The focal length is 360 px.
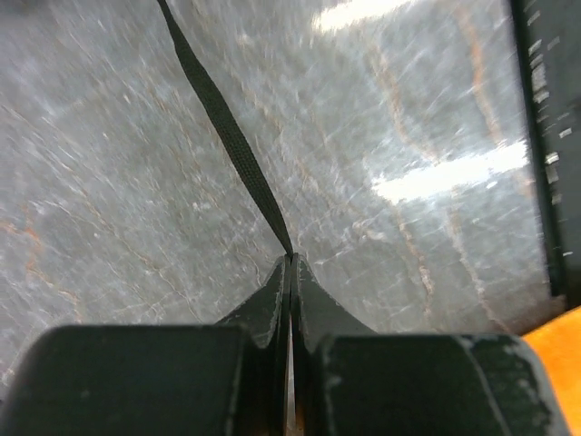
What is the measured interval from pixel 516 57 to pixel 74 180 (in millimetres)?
251

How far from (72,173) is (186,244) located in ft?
0.267

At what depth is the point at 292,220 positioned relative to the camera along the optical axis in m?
0.206

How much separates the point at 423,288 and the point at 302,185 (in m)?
0.093

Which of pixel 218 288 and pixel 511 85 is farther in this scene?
pixel 218 288

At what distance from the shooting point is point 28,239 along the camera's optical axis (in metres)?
0.230

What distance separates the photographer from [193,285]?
0.225 metres

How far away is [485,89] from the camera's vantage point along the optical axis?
0.176 meters

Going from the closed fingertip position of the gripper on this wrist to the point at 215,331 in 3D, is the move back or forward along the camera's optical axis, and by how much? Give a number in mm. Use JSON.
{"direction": "back", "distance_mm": 116}

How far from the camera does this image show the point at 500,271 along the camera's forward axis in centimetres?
20.1

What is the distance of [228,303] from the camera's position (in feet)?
0.742

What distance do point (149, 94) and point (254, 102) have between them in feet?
0.195

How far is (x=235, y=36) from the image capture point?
0.182m

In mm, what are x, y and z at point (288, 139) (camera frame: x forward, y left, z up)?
(194, 4, 43)

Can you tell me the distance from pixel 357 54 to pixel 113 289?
0.206 m

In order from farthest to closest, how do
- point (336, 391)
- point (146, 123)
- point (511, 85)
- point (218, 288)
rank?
1. point (218, 288)
2. point (146, 123)
3. point (511, 85)
4. point (336, 391)

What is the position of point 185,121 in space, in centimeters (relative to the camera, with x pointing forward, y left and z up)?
(19.7, 6.1, 5.4)

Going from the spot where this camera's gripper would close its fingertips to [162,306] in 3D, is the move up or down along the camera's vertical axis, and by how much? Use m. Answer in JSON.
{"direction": "down", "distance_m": 0.039}

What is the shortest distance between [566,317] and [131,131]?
253mm

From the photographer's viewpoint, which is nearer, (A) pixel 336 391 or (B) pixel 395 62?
(A) pixel 336 391

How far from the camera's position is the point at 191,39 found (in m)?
0.185

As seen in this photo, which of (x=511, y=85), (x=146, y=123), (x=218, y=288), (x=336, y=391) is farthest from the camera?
(x=218, y=288)

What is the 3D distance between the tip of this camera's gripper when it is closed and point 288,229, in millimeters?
60

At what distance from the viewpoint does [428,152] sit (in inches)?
7.36

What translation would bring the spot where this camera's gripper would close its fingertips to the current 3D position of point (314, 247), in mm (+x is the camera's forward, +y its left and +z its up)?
(60, -13, 2)

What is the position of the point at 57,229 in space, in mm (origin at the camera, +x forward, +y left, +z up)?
(225, 152, -6)

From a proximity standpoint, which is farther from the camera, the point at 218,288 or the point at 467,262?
the point at 218,288
